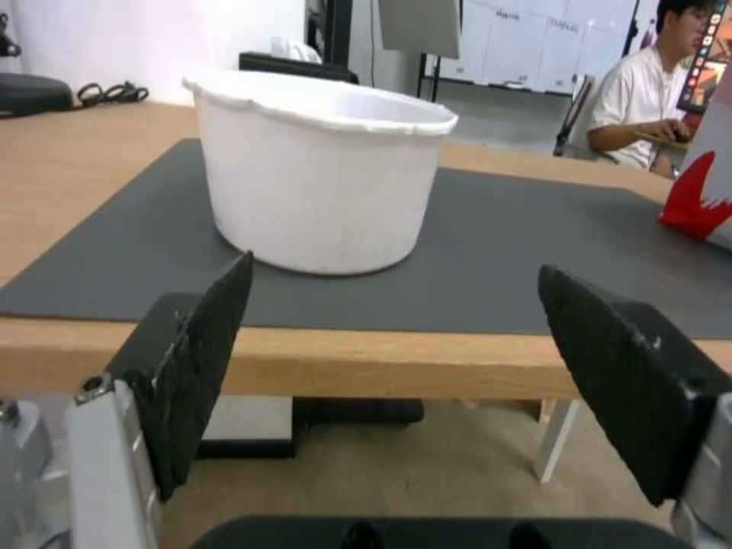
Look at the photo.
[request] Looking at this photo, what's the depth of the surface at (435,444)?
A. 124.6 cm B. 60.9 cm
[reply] A
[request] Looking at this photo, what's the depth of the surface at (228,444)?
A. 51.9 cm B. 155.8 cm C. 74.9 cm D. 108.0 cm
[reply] D
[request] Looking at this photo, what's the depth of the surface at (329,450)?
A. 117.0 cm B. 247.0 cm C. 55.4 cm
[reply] A
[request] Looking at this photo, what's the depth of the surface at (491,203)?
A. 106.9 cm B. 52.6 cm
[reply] B
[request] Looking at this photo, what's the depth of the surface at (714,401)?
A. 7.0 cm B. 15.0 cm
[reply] A
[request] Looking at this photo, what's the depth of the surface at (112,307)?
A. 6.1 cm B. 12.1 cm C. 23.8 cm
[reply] C
